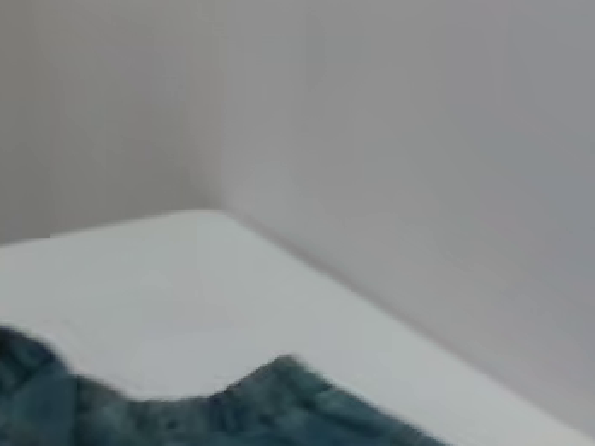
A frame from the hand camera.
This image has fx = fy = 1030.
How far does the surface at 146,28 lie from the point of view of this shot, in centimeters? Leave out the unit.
86.2

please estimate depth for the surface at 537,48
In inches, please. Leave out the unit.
20.5

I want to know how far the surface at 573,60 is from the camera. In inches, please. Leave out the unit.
19.8

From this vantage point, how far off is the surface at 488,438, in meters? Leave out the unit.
0.552

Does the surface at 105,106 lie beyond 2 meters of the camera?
No.

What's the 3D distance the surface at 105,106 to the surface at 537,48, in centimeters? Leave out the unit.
53.4

